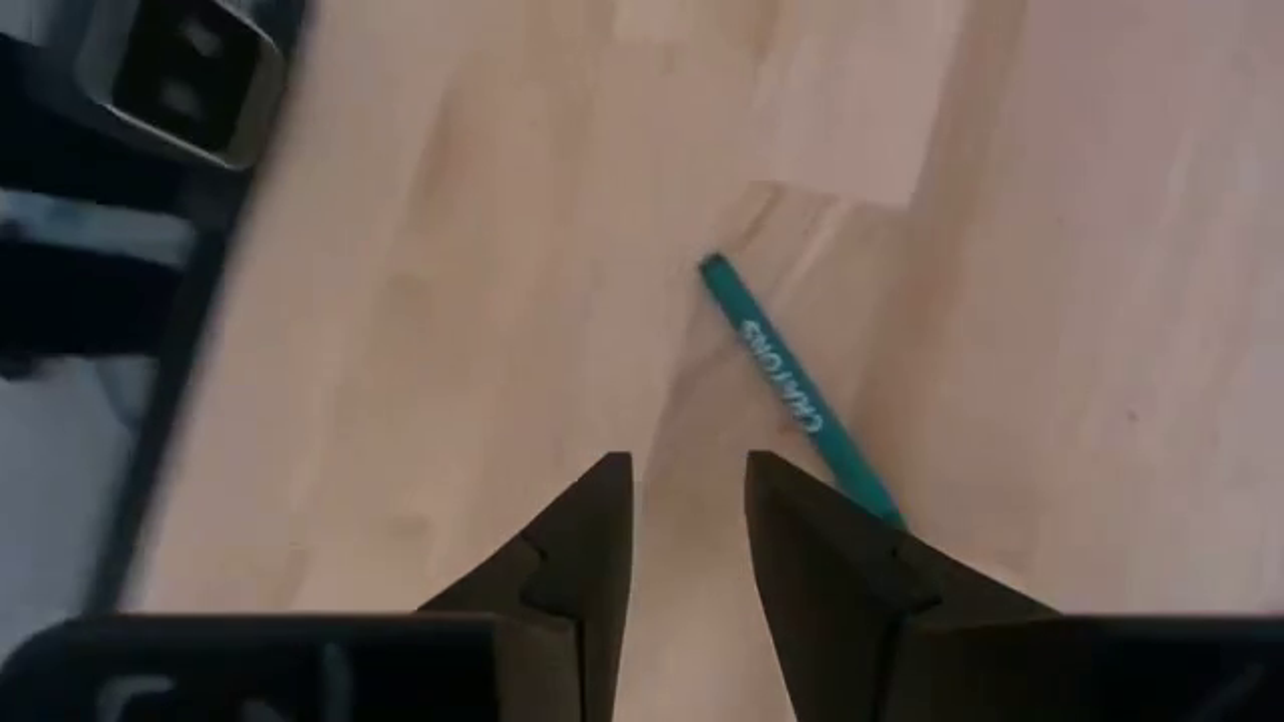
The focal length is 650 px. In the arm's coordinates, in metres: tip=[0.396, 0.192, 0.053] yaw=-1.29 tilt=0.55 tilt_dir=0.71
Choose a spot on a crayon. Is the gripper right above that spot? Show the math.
Crayon: at (797, 392)
Going straight down, the gripper lands at: (735, 469)
Error right in the image ≈ 0.016 m
Error up in the image ≈ 0.018 m
Image right, in the arm's axes = (cos(yaw), sin(yaw)) = (cos(-1.29), sin(-1.29)) = (0.277, -0.961)
Image up, in the arm's axes = (-sin(yaw), cos(yaw)) = (0.961, 0.277)
Move = error right · image right + error up · image up = 0.016 · (0.277, -0.961) + 0.018 · (0.961, 0.277) = (0.022, -0.010) m
Goal = tip + move = (0.396, 0.192) + (0.022, -0.010) = (0.418, 0.182) m
Distance to move = √(0.022² + (-0.010)²) = 0.024 m
Lined up (within 0.02 m)? 0.024 ≥ 0.02, so no
